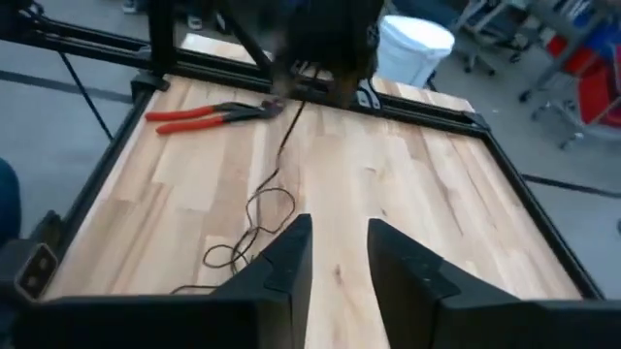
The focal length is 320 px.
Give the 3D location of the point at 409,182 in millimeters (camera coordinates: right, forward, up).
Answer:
(178, 573, -12)

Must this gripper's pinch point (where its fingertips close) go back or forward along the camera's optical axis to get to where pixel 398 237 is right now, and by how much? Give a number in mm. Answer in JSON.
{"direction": "back", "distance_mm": 22}

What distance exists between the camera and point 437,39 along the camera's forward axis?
168.1 centimetres

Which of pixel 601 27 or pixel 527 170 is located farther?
pixel 601 27

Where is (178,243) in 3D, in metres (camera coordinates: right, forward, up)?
(-0.161, 0.377, -0.082)

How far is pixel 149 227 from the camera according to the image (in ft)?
1.249

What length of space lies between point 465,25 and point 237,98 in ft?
10.813

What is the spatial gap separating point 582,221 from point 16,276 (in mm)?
2644

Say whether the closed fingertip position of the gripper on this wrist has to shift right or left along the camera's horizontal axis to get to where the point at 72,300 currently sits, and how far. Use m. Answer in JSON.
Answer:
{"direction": "left", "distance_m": 0.037}

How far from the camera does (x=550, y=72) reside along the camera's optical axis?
2.954 metres

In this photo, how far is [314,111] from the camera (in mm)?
647

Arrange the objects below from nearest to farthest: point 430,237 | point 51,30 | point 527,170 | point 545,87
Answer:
point 430,237 → point 51,30 → point 527,170 → point 545,87

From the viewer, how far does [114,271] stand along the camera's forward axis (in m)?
0.336

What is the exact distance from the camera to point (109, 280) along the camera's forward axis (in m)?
0.329

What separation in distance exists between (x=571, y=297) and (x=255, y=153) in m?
0.549

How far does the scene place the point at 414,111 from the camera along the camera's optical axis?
747 mm

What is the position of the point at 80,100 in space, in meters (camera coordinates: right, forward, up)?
(-1.124, 1.506, 0.367)

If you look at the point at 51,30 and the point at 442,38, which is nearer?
the point at 51,30

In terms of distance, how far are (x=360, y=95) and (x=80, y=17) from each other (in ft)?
7.170

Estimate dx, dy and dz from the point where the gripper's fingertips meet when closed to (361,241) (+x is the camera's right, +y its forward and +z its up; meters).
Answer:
(0.061, 0.344, -0.076)

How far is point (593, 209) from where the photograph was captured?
2.122m

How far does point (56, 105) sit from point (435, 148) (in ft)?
5.486

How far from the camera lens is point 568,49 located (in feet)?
9.172

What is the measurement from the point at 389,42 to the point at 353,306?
5.215 ft

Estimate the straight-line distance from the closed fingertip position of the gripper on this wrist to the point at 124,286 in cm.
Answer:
31.9

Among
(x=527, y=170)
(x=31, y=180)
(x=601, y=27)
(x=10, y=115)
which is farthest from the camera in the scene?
(x=601, y=27)

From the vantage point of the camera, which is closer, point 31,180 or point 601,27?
point 31,180
